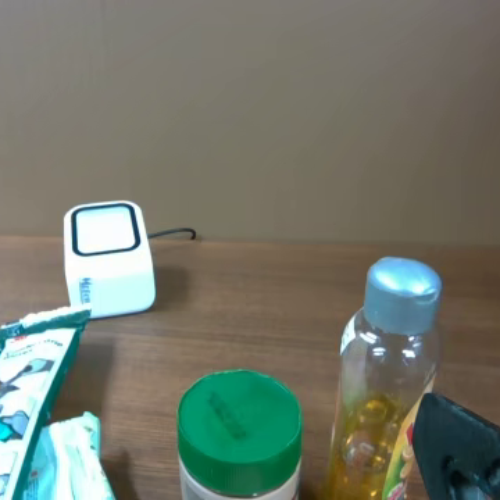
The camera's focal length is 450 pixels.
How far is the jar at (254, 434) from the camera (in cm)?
22.0
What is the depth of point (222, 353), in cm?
41.1
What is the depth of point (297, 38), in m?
0.512
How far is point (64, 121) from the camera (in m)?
0.600
